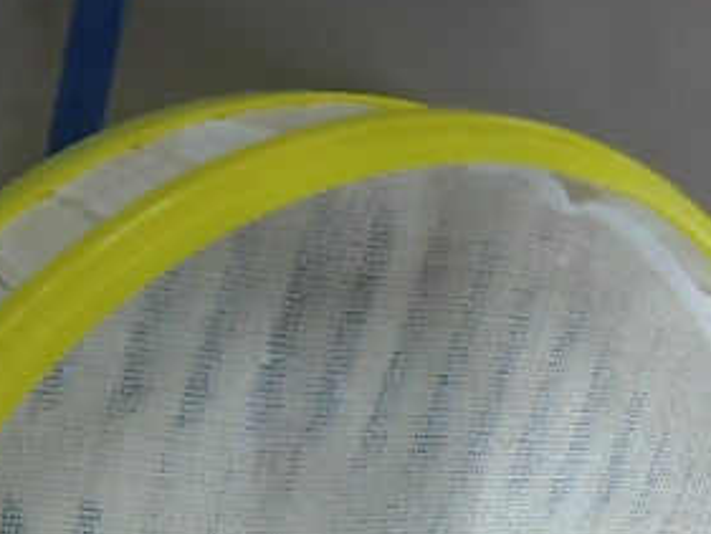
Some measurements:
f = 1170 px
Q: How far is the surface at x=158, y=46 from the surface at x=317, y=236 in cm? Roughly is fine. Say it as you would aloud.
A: Five centimetres
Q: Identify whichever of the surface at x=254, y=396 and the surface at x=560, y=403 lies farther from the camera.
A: The surface at x=560, y=403
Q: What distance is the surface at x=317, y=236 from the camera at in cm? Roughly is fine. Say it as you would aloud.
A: Twenty-two centimetres
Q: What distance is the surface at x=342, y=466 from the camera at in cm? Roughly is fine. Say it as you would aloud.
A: Twenty-four centimetres
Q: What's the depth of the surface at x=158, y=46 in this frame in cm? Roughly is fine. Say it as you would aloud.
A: Twenty-three centimetres
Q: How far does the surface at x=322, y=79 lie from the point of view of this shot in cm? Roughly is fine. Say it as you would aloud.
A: Twenty-five centimetres
